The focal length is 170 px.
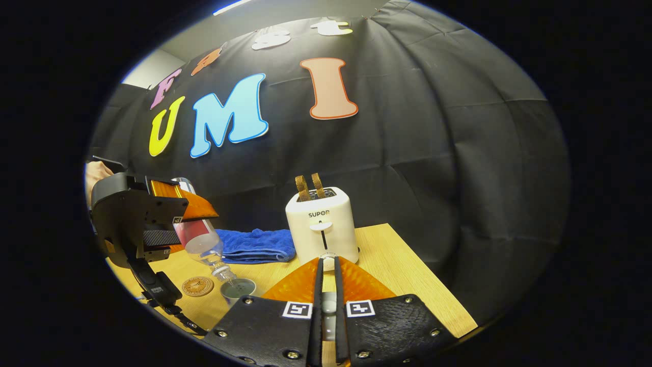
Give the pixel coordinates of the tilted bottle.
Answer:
[201, 242]

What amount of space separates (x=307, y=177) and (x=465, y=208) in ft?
1.57

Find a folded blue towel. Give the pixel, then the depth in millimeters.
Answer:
(254, 244), 398 millimeters

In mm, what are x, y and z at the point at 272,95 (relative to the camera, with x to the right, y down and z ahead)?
(-184, -355, 451)

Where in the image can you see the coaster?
(197, 286)

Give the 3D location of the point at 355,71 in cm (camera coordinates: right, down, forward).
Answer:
(11.1, -49.4, 45.9)

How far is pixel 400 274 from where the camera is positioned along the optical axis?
9.13 inches

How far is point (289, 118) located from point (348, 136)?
0.20m

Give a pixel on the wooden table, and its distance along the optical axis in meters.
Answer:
(402, 275), 0.227 meters

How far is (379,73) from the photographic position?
45.3 cm

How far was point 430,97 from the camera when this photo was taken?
0.36 m

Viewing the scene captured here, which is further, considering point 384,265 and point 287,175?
point 287,175

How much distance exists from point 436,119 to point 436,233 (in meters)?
0.40

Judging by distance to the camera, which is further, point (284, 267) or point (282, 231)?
point (282, 231)

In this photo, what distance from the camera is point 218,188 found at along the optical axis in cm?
48.3

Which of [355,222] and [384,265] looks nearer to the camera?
[384,265]

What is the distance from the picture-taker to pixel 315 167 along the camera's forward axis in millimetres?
494

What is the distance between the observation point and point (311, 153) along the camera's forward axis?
488 mm

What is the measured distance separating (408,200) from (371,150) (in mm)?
214

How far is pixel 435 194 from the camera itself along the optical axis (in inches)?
16.00

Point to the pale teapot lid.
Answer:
[329, 306]

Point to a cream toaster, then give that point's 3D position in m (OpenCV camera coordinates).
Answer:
(321, 229), at (-0.009, 0.080, 0.264)

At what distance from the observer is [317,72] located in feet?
1.48
